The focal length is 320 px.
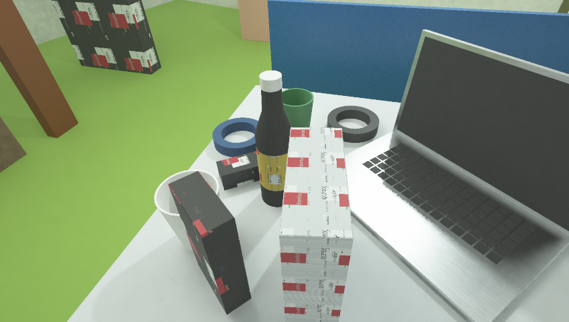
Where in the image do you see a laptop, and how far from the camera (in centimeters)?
(470, 175), 57.8 centimeters

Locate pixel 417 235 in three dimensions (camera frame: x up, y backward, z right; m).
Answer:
(-0.114, -0.488, 0.202)

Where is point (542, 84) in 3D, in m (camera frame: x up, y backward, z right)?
(0.106, -0.447, 0.359)

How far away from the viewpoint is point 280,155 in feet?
1.585

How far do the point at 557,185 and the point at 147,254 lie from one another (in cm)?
61.9

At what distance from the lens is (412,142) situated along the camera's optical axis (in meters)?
0.661

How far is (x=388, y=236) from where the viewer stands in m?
0.489

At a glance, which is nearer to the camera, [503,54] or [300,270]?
[300,270]

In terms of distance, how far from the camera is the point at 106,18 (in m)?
2.268

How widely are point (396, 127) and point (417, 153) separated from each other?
8.2 cm

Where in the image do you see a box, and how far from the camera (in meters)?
[213, 239], 0.322 meters

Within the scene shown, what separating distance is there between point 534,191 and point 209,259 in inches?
19.55

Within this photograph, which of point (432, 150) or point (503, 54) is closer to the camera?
point (503, 54)

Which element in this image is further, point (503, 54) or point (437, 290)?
point (503, 54)

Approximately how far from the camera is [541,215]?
50.0 centimetres

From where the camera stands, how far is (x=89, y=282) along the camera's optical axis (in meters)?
1.168

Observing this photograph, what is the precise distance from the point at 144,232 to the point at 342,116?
18.96 inches

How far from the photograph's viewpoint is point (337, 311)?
1.144 ft

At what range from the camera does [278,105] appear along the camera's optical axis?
17.55 inches
